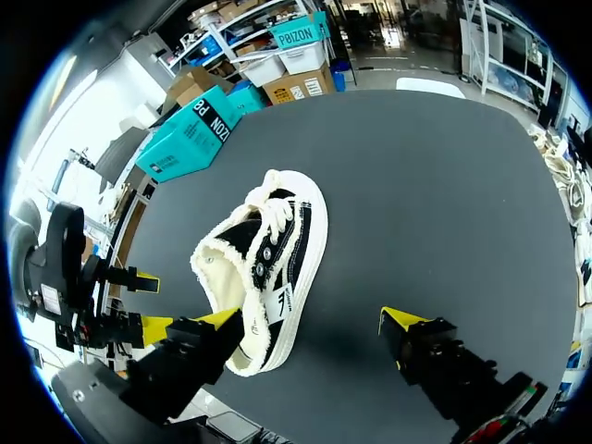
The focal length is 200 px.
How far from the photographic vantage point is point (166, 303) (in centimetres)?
30.3

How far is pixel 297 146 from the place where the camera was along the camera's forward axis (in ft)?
1.147

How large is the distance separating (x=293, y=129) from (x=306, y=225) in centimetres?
28.0

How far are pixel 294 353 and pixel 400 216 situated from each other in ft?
0.701

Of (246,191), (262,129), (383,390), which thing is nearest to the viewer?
(383,390)

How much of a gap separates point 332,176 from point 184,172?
45.7 centimetres

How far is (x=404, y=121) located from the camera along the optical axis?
29.6cm

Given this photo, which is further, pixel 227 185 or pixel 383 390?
pixel 227 185

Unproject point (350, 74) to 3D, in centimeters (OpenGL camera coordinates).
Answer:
(50.4, 195.7, -172.1)

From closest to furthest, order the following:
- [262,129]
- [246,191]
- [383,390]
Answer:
1. [383,390]
2. [246,191]
3. [262,129]

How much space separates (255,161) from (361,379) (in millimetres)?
412

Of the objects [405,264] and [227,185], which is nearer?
[405,264]

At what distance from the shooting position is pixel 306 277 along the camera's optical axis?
0.702 ft

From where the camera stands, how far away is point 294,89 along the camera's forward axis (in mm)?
1224

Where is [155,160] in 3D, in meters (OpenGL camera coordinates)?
(-0.463, 0.228, -0.422)

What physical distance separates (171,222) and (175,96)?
1.936 meters

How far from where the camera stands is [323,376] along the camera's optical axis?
17.9cm

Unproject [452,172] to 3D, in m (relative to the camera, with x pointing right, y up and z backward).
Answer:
(0.220, 0.096, -0.225)

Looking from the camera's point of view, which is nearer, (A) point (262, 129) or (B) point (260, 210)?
(B) point (260, 210)

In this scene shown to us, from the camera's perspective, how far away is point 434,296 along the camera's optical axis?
0.177m

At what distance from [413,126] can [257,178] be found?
0.314 metres

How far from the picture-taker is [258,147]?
0.395 m

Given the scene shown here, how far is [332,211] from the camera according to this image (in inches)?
10.40
